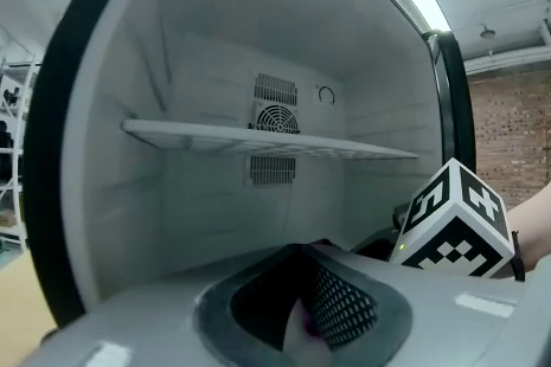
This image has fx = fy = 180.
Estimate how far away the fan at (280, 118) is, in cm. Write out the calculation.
Physical size: about 6.9 cm
Endpoints: (257, 116), (295, 120)
Size in pixels = sqrt((295 - 257)^2 + (120 - 116)^2) = 38 px
Distance from the camera = focal length * physical size / size in pixels = 180 * 6.9 / 38 = 32.7 cm
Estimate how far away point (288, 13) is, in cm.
20.8
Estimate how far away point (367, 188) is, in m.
0.349
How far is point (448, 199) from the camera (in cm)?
9.2
